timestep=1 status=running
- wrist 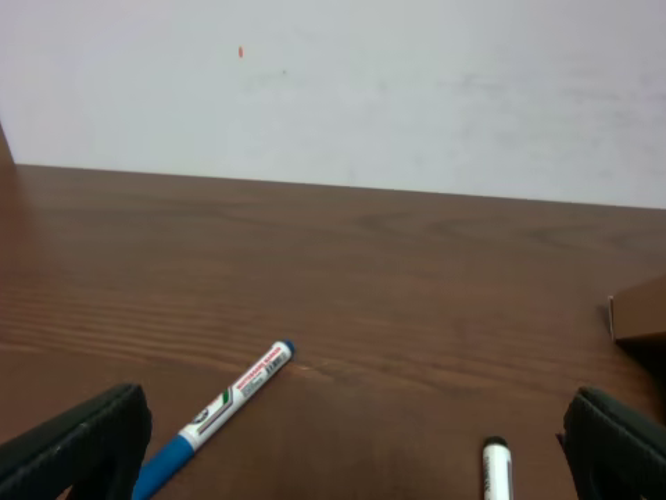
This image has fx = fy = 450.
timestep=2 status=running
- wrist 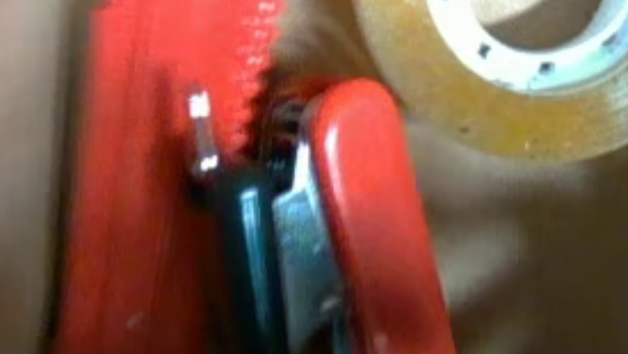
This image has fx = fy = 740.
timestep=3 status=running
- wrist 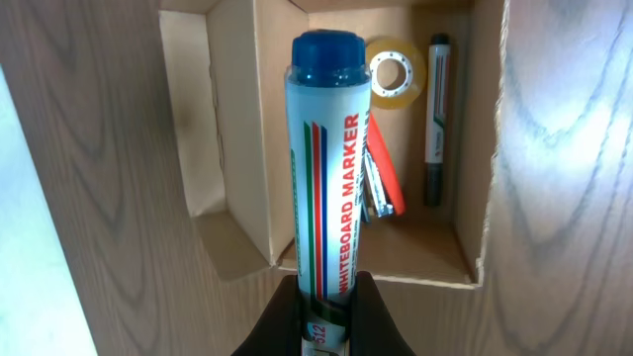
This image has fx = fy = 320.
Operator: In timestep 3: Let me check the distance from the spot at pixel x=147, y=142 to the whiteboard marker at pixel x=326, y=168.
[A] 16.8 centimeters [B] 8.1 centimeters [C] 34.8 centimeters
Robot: C
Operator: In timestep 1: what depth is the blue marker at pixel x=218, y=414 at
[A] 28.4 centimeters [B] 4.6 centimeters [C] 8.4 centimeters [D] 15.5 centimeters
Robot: A
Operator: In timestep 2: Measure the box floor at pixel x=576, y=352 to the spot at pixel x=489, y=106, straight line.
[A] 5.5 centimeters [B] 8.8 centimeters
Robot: A
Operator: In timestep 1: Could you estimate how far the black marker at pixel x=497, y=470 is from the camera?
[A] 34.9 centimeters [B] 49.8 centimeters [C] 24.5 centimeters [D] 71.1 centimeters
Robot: C
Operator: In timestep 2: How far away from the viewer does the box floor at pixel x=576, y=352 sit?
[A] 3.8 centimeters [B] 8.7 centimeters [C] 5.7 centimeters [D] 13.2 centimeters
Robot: D
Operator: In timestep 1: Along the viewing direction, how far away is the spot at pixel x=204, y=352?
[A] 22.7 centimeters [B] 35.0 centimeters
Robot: B
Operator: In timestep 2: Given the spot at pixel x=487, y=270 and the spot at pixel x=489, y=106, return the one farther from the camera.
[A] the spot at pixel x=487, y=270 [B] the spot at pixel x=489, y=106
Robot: A
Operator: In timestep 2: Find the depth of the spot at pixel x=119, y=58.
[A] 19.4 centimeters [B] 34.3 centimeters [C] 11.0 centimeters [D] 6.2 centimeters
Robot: C
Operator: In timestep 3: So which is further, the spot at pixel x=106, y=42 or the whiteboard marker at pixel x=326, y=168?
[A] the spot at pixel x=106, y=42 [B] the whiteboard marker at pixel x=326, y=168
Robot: A
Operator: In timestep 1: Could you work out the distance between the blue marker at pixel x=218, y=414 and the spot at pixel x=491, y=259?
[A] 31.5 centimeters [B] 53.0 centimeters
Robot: A
